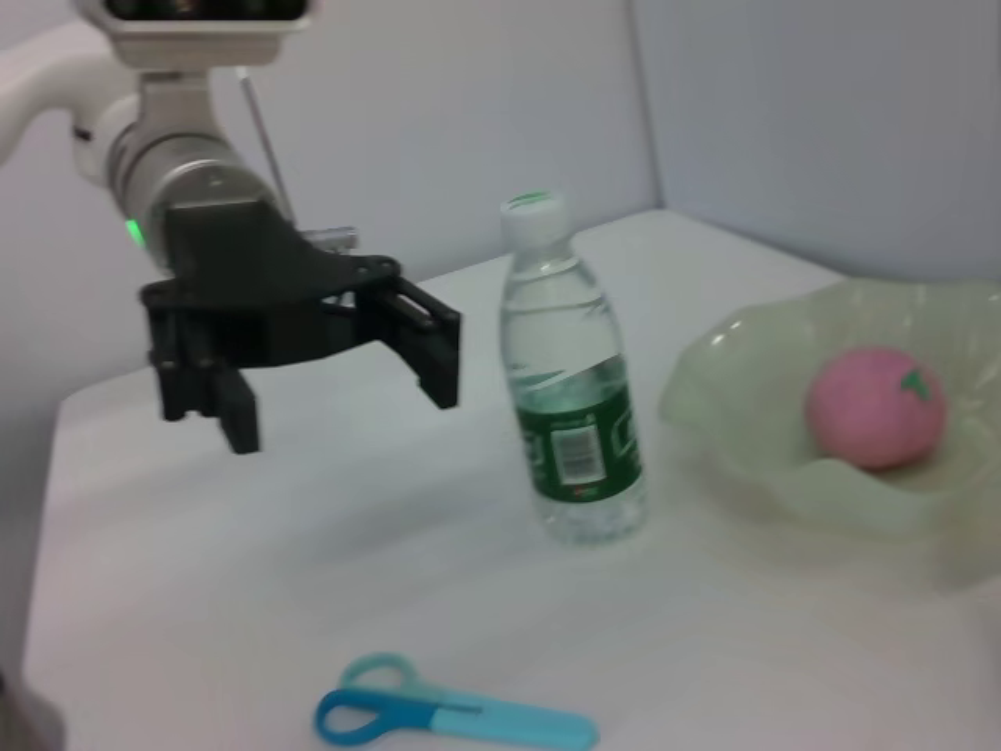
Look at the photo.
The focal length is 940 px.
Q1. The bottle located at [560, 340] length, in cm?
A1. 18.0 centimetres

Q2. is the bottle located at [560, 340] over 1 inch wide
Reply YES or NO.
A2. YES

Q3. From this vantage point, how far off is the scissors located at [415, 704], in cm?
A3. 40.5 centimetres

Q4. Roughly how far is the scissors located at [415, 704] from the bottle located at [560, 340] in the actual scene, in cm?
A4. 17.3 centimetres

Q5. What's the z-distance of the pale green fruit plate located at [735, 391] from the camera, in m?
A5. 0.541 metres

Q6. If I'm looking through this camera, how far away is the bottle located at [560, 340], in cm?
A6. 44.1 centimetres

